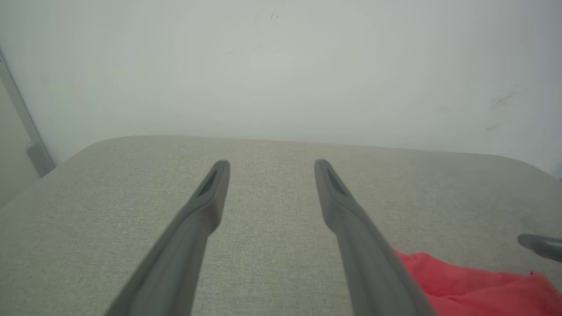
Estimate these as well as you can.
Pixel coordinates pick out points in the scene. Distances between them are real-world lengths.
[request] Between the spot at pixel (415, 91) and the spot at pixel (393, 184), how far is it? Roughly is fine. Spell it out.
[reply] forty centimetres
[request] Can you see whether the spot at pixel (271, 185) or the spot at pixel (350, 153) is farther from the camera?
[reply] the spot at pixel (350, 153)
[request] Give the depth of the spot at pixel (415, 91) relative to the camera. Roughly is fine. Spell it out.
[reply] sixty-three centimetres
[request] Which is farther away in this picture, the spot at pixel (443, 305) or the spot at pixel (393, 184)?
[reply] the spot at pixel (393, 184)
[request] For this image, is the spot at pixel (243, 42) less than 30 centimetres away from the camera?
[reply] no
